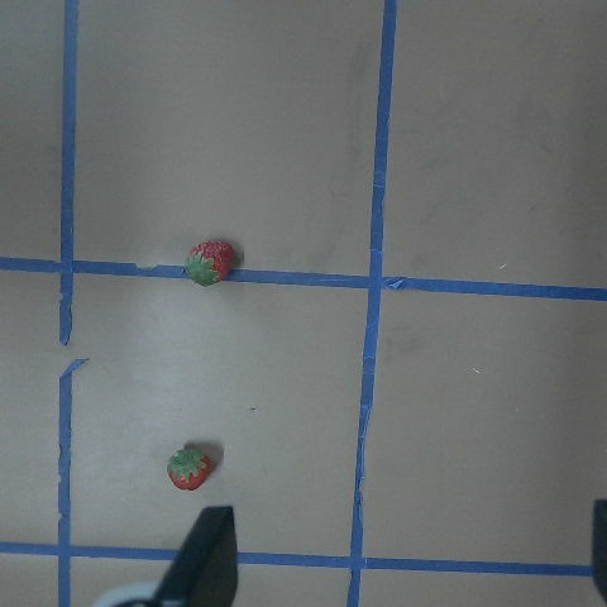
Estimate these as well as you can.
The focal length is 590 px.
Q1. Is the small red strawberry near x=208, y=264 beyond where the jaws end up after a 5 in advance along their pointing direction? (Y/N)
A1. Y

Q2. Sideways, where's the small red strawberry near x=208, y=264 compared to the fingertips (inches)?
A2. 5.2 in left

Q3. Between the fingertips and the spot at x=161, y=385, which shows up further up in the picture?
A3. the spot at x=161, y=385

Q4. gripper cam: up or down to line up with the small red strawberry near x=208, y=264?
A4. up

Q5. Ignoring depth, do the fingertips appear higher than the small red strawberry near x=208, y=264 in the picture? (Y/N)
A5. N

